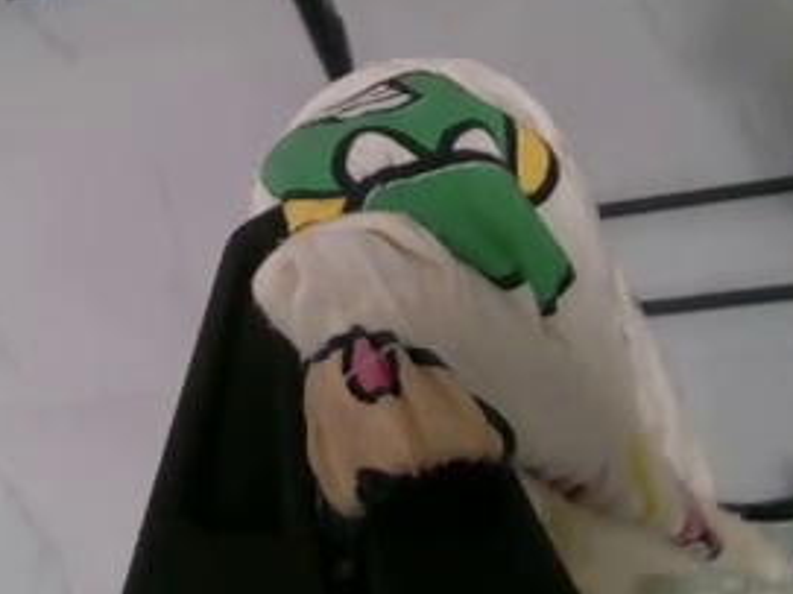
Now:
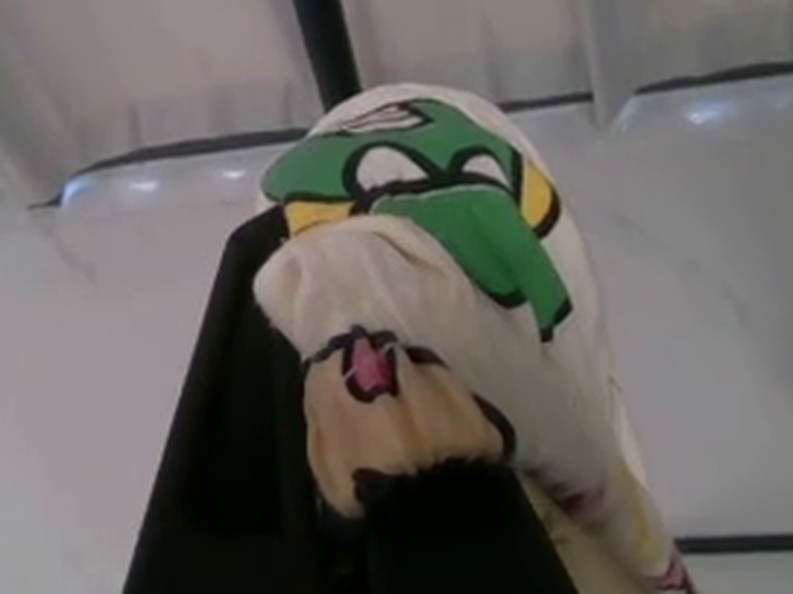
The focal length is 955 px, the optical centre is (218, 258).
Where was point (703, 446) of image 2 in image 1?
[616, 132]
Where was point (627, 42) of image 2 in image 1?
out of view
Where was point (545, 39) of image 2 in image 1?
out of view
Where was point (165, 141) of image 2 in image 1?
out of view
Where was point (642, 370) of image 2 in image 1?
[565, 76]
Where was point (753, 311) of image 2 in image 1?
[664, 17]
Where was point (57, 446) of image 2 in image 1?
[51, 198]
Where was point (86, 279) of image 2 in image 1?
[66, 56]
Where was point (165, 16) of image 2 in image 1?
out of view
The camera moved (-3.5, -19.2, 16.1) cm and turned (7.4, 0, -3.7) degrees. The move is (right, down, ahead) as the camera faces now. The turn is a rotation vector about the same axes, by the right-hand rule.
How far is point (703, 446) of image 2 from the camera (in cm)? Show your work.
In image 1: (616, 132)
Lens distortion: small
With the camera's turn undone = (616, 132) rotated by (-7.4, 0, 3.7) degrees = (617, 282)
Parallax in y = 282 − 446 = -164 px
Pixels from centre = 282 − 258 = 24 px
Depth = (focal length × move down − pixels from centre × move ahead) / parallax = (955 × (-19.2) − 24 × 16.1) / (-164) = (-18336 − 386.4) / (-164) = -18722.4 / (-164) = 114.2 cm
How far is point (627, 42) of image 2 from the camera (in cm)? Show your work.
In image 1: out of view, so can't triangulate
Depth by eye ≈ 136.0 cm
